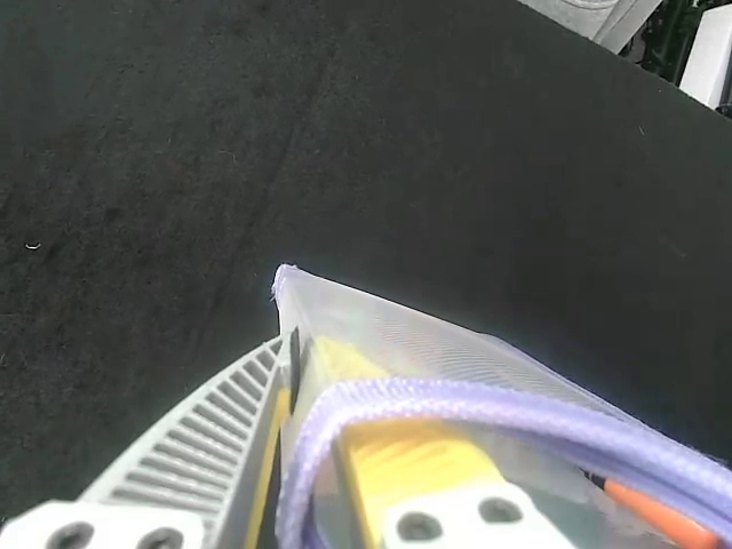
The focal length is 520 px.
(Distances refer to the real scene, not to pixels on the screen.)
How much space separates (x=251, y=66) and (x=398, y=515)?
0.222 m

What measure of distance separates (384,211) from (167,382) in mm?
130

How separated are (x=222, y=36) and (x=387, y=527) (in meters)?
0.234

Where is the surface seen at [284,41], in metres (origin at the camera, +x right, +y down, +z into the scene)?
(-0.033, -0.107, 0.247)

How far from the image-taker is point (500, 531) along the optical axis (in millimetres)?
71

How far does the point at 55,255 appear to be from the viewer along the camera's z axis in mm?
235

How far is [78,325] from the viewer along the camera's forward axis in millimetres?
236

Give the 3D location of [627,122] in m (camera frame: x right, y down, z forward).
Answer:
(0.140, -0.074, 0.268)

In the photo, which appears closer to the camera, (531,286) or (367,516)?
(367,516)

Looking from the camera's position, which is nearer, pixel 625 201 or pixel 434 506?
pixel 434 506

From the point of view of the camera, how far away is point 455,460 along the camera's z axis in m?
0.085

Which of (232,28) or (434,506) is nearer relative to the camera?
(434,506)

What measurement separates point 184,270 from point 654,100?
0.826 feet

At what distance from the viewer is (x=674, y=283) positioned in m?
0.271

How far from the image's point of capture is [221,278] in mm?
244

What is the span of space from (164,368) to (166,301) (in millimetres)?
31

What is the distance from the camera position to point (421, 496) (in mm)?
76

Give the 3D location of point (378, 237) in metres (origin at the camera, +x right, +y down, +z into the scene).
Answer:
(0.012, -0.015, 0.253)

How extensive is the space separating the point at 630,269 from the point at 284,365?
0.222m

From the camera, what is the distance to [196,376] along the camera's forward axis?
0.796 ft

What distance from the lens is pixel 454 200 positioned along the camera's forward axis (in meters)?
0.257
